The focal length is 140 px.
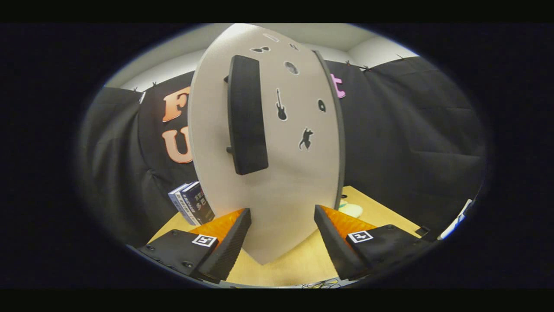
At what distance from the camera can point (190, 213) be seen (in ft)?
1.564

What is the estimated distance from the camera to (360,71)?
2.485ft

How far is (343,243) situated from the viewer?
7.1 centimetres

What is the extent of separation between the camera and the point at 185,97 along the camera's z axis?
70.9 centimetres

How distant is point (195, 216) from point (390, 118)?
1.357 m

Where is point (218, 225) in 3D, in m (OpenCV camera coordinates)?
(-0.052, 0.062, 0.100)

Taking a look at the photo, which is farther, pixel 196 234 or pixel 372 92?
pixel 372 92

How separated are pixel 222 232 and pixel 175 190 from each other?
55.0 cm

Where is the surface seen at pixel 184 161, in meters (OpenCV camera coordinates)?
(-0.607, -0.002, 0.750)

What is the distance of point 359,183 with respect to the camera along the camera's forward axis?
2.967 feet

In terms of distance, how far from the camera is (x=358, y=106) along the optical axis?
815 mm

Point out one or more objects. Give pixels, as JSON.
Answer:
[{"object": "wooden table", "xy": [299, 264]}, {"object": "pale cabinet door", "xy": [277, 190]}]

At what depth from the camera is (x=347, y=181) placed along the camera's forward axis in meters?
0.901

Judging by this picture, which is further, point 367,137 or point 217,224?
point 367,137

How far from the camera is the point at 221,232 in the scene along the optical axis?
0.090 m

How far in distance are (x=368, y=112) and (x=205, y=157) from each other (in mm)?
1074

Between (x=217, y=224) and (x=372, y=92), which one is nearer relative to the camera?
(x=217, y=224)

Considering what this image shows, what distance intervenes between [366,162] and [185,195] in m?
1.080
